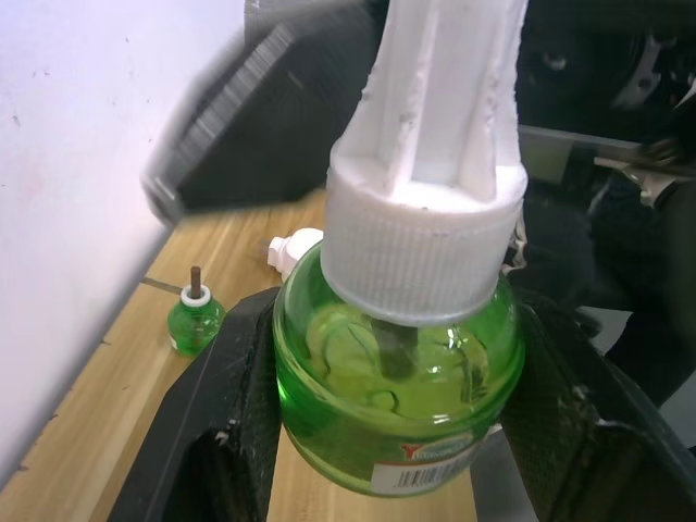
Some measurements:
If I drew a straight line from the surface at (116, 419) to the surface at (636, 393), how long would it be?
Options: 31 mm | 67 mm | 318 mm | 146 mm
318 mm
If I drew a straight line from the surface at (187, 322) to the surface at (270, 86), how long would it be?
Options: 293 mm | 205 mm
293 mm
If I drew a straight line from the surface at (117, 243) to the surface at (110, 40), how long would it be?
Options: 231 mm | 143 mm
143 mm
Depth of the surface at (636, 393) from the viewer?
Options: 18 mm | 33 mm | 10 mm | 61 mm
61 mm
